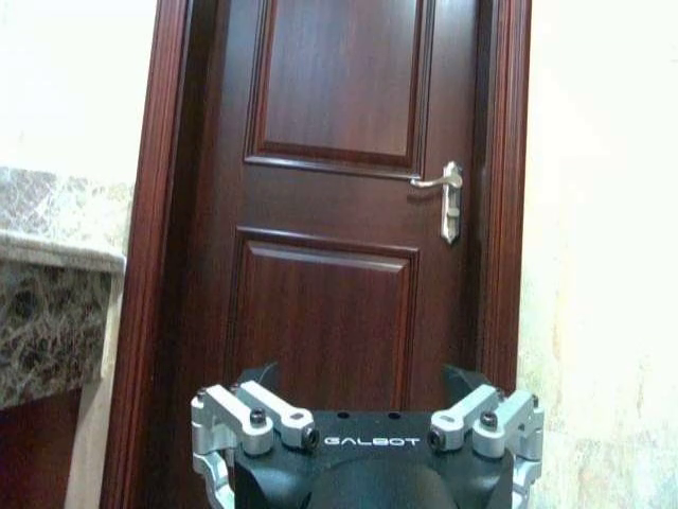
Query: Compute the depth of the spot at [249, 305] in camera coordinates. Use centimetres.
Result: 83.5 cm.
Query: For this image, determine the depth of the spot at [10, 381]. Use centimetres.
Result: 53.9 cm.
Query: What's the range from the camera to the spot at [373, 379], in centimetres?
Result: 80.9 cm.
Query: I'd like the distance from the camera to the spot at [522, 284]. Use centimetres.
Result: 71.1 cm.
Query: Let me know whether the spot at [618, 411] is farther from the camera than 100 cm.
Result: No.
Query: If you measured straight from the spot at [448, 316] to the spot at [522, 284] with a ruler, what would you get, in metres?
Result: 0.170 m.
